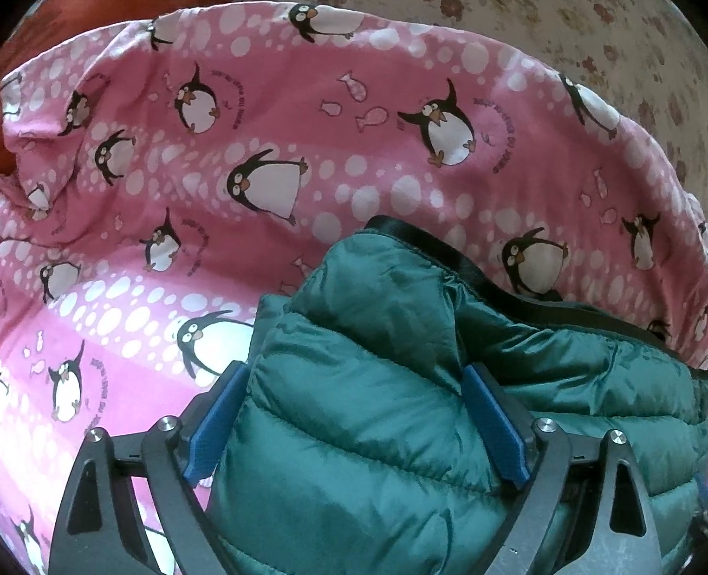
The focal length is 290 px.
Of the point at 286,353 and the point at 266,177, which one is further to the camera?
the point at 266,177

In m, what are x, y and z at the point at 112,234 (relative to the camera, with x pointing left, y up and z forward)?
(0.216, 0.049, 0.185)

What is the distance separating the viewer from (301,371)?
96mm

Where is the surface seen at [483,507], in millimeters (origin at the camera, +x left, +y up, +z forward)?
(-41, -70, 65)

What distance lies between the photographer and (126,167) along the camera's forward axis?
0.18 m

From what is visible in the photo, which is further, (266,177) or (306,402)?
(266,177)

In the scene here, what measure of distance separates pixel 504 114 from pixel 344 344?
0.16 m

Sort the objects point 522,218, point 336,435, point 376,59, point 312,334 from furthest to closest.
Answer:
point 522,218 > point 376,59 > point 312,334 > point 336,435

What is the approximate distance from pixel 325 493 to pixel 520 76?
232mm

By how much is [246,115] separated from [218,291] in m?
0.12

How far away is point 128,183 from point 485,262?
29.7cm

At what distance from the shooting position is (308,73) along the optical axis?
0.14m

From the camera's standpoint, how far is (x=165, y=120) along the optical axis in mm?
167

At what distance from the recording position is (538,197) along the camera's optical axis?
0.15 meters

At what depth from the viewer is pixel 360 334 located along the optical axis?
0.11 metres

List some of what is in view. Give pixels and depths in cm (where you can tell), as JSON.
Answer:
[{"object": "pink penguin-print sheet", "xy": [267, 142], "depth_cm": 16.5}, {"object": "cream floral bedspread", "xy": [592, 35]}, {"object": "green quilted puffer jacket", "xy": [388, 397], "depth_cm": 9.2}]

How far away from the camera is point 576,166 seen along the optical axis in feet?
0.44

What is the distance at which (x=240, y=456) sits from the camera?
0.08 meters
